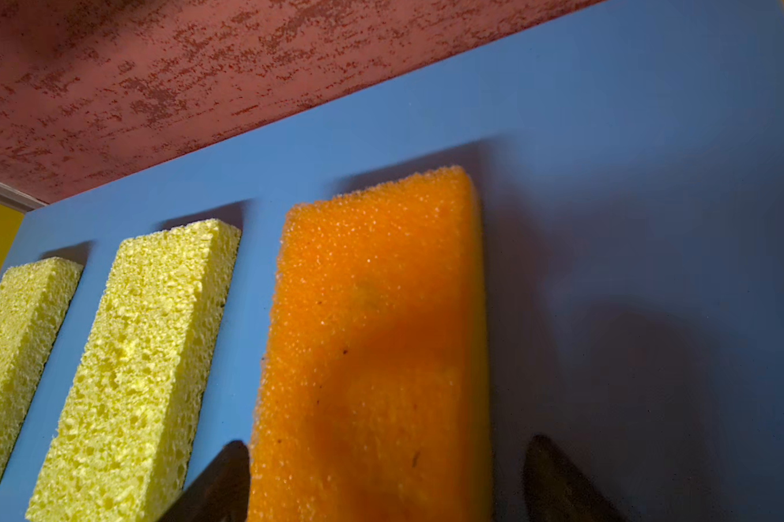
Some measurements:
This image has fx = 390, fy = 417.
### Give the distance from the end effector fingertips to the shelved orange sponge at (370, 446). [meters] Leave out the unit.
0.005

